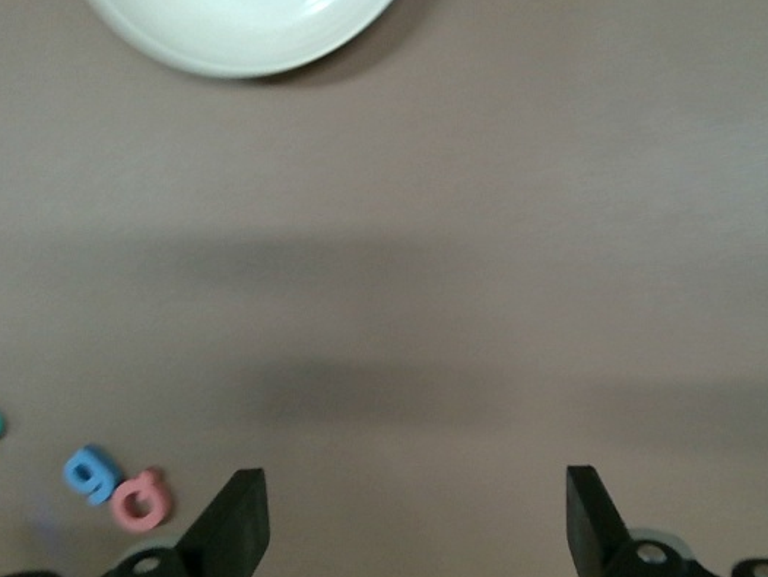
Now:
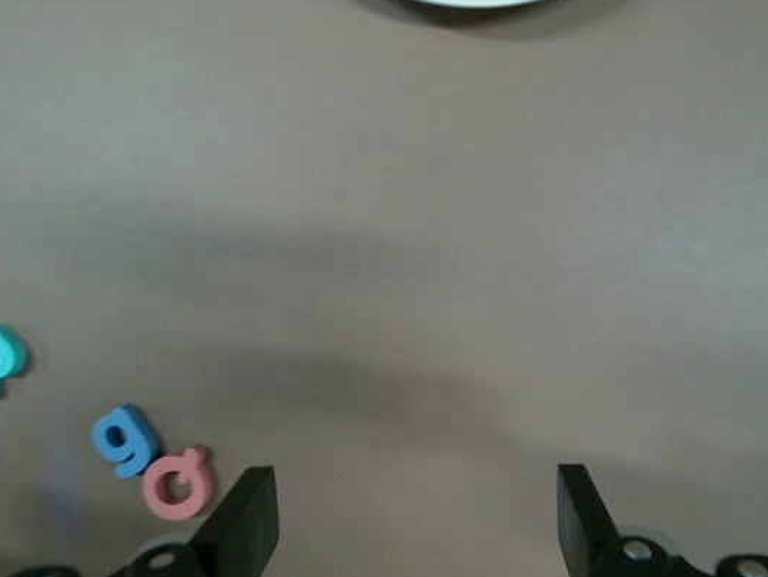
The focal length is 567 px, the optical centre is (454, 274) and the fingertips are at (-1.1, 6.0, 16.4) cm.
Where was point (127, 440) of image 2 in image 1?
[93, 474]
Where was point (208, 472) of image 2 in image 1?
[164, 488]
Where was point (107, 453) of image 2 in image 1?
[77, 487]
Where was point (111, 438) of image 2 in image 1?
[80, 475]
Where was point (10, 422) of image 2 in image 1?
out of view
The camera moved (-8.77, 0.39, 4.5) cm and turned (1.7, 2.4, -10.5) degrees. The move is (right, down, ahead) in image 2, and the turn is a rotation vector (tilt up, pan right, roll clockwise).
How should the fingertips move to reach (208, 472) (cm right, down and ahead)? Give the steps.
In image 1: (164, 488)
Lens distortion: small
With the camera's turn undone = (164, 488) rotated by (-1.7, -2.4, 10.5) degrees = (93, 452)
Shift in x = 93 - 208 = -115 px
Pixels from centre = 93 - 454 = -361 px
Depth = (focal length * move right - pixels from centre * move ahead) / shift = (567 * (-8.77) - (-361) * 4.5) / (-115) = (-4972.59 - (-1624.5)) / (-115) = -3348.09 / (-115) = 29.1 cm
Right of the camera ≈ -12.7 cm
Down from the camera ≈ 10.3 cm
From the fingertips = (right, down, depth) - fingertips = (-12.7, 10.3, 29.1) - (-1.1, 6.0, 16.4) = (-11.6, 4.3, 12.7) cm
Between the fingers? no
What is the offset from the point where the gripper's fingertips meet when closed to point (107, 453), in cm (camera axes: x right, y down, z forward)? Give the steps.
In image 1: (77, 487)
Lens distortion: small
With the camera's turn undone = (77, 487) rotated by (-1.7, -2.4, 10.5) degrees = (2, 435)
Shift in x = 2 - 107 = -105 px
Pixels from centre = 2 - 454 = -452 px
Depth = (focal length * move right - pixels from centre * move ahead) / shift = (567 * (-8.77) - (-452) * 4.5) / (-105) = (-4972.59 - (-2034)) / (-105) = -2938.59 / (-105) = 28.0 cm
Right of the camera ≈ -17.4 cm
Down from the camera ≈ 9.0 cm
From the fingertips = (right, down, depth) - fingertips = (-17.4, 9.0, 28.0) - (-1.1, 6.0, 16.4) = (-16.3, 3.0, 11.6) cm
Between the fingers? no
